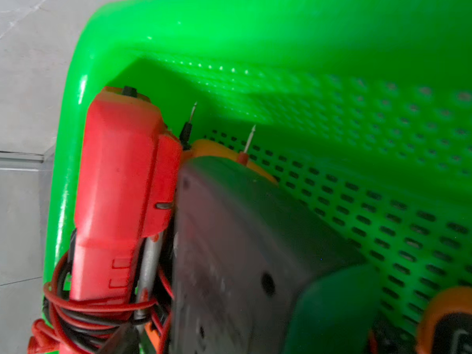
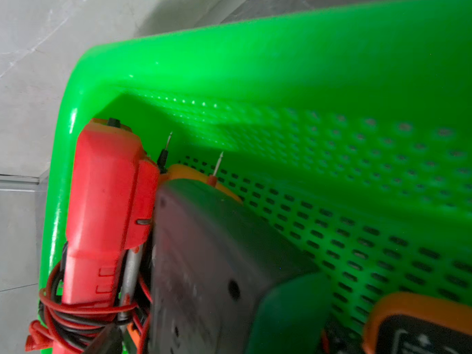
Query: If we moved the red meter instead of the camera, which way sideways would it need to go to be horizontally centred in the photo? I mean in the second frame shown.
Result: Right
